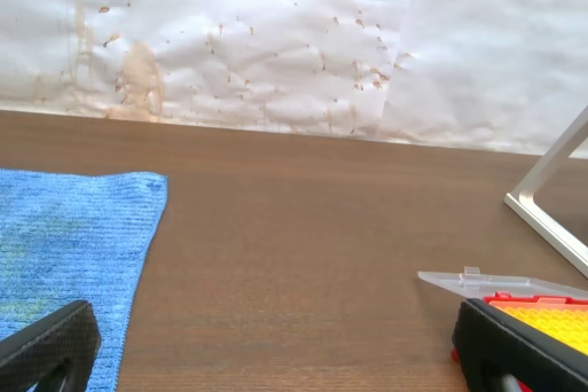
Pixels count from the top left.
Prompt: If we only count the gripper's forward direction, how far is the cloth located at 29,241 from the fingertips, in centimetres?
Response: 19.0

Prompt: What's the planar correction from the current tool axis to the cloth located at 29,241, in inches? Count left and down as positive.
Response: [+9.0, +4.6]

